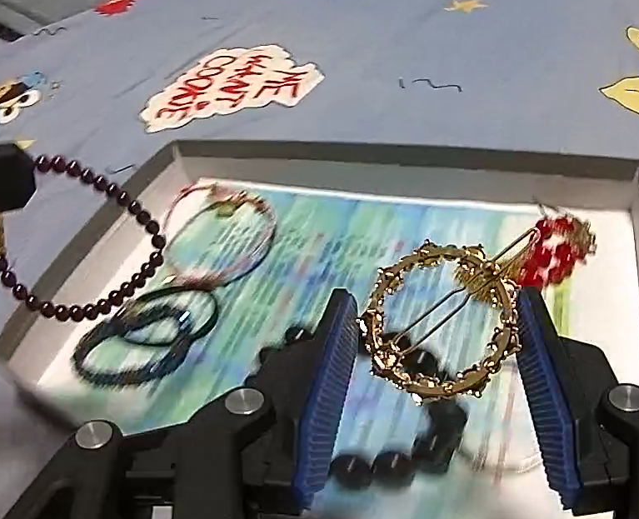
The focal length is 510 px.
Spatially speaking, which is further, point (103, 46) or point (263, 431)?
point (103, 46)

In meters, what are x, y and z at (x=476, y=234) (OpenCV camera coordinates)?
(0.080, -0.012, 0.254)

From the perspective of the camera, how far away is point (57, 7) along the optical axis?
676 mm

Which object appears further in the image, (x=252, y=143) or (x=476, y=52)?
(x=476, y=52)

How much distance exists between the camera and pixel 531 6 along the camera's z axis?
1.519 ft

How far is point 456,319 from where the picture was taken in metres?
0.22

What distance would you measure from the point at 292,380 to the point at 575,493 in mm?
53

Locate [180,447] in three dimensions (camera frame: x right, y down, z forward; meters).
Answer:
(-0.023, 0.030, 0.077)

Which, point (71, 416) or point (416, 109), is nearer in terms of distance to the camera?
point (71, 416)

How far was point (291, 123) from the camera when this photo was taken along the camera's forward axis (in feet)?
1.22

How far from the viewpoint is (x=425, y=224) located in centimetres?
26.9

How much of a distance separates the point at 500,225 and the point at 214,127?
23.8cm

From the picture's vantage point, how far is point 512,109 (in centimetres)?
33.0

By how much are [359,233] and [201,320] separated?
96 millimetres

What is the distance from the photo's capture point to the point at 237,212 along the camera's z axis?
1.022 ft

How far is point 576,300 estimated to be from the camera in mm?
211

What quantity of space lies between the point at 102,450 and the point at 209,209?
0.25m

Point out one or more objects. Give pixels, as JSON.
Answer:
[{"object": "gold ring clip", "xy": [438, 321]}, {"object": "pink bangle", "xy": [226, 238]}, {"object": "black bead bracelet", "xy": [405, 434]}, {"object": "dark bead bracelet", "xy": [105, 251]}]
